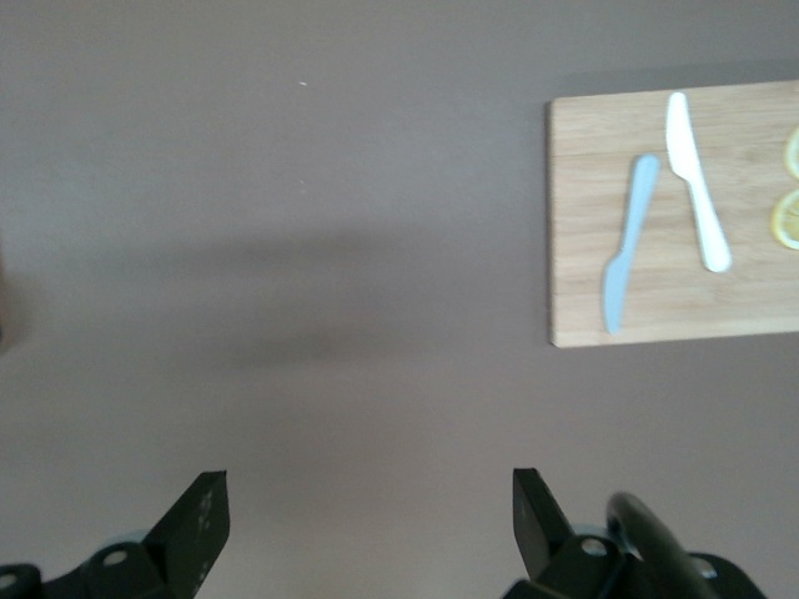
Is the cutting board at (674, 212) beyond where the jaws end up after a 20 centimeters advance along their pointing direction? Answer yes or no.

yes

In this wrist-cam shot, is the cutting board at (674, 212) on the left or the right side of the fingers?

right

